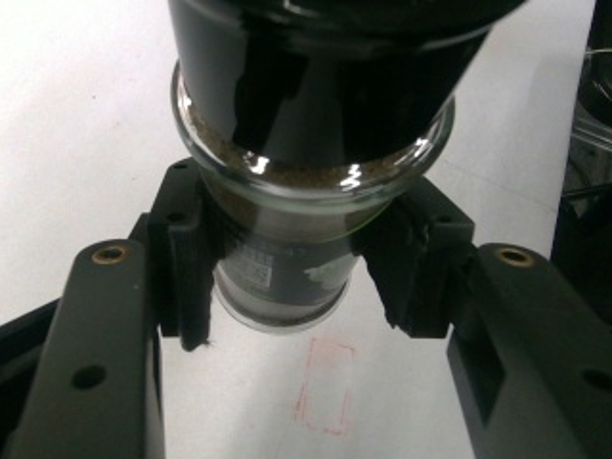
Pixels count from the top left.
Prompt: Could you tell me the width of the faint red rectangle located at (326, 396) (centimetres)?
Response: 2.4 cm

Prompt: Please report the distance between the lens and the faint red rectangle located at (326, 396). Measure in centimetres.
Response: 20.9 cm

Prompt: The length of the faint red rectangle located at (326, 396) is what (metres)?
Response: 0.043 m

